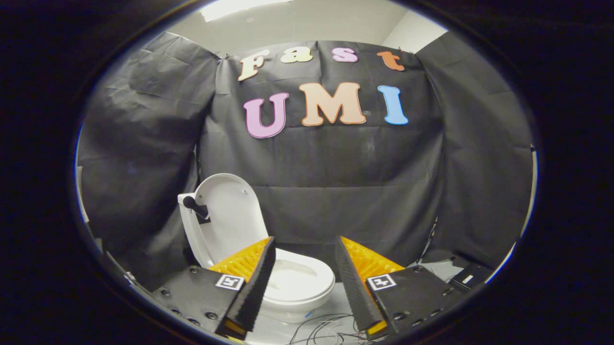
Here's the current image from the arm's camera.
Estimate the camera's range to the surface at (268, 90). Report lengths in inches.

32.1 in

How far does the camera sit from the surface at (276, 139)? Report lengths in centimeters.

83.9 cm

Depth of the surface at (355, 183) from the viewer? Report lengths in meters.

0.765 m

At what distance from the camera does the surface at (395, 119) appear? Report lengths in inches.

27.4 in

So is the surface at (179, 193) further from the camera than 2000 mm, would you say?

No

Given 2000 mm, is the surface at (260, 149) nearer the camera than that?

Yes

